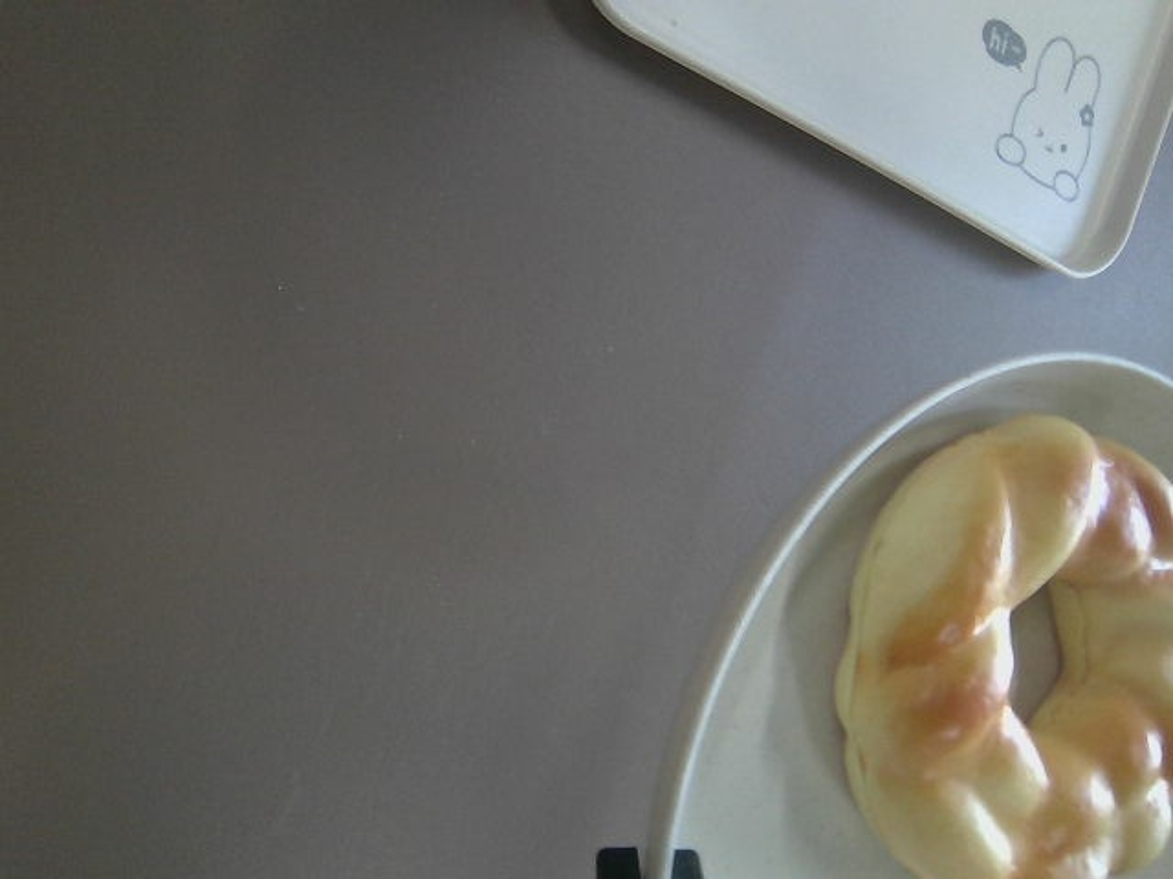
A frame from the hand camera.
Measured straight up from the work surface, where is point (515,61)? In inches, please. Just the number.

0

